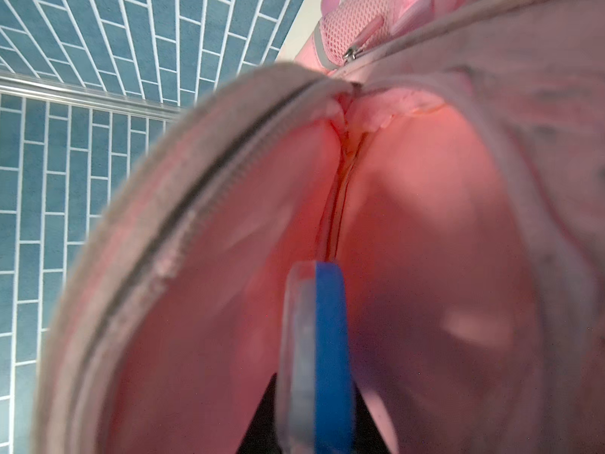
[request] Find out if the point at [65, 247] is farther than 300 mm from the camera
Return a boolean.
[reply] true
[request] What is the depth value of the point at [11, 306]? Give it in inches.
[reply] roughly 22.8 in
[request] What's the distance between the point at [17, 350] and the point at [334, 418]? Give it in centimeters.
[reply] roughly 85.0 cm
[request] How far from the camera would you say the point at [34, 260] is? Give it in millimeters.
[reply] roughly 603 mm
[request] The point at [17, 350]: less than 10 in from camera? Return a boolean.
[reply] false
